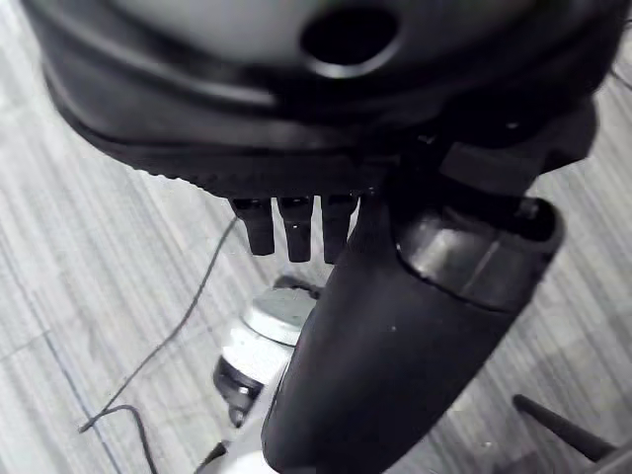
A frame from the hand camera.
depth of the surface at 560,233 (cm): 6
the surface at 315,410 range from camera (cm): 13
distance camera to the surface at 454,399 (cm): 9
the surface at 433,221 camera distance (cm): 7
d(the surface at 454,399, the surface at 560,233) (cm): 5
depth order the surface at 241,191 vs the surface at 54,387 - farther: surface at 54,387
